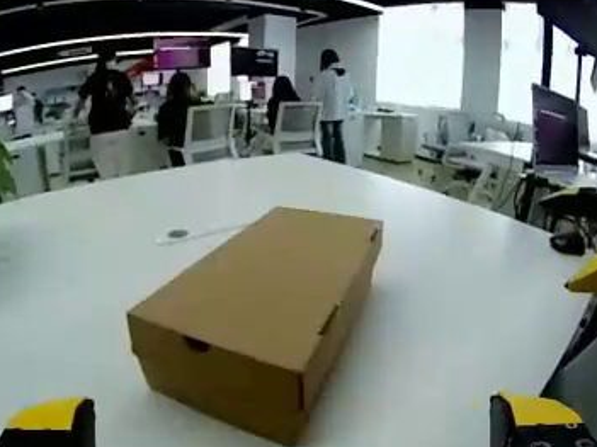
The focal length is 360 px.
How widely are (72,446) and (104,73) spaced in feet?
9.993

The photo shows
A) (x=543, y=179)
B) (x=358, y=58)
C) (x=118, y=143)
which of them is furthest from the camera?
(x=358, y=58)

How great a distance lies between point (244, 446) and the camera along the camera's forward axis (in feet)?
0.809

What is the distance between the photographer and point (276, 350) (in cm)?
22.8

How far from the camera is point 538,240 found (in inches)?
25.68

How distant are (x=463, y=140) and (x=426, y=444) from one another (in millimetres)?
4380

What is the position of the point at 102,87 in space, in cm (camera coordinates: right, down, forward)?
(-154.1, -110.2, 241.4)

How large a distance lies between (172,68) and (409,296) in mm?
3437

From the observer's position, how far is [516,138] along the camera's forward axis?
159.64 inches

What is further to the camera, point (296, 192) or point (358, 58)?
point (358, 58)

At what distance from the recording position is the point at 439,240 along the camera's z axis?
64.3 centimetres

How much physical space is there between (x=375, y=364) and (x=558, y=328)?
10.77 inches

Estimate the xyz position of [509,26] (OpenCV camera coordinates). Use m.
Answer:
(2.951, -2.819, 3.869)

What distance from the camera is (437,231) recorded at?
68.4 centimetres

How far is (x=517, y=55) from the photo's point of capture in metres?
3.904

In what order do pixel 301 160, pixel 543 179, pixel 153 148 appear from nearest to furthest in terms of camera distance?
pixel 543 179 → pixel 301 160 → pixel 153 148

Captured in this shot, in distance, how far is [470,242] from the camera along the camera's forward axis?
639 mm

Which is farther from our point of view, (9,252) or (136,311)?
(9,252)

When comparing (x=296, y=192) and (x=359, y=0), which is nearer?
(x=296, y=192)

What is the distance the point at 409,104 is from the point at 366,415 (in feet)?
19.124

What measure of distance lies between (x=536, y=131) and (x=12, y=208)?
148.0 centimetres

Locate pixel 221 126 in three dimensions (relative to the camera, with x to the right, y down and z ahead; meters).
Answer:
(-0.612, -0.784, 2.786)

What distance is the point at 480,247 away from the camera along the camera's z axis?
0.616m
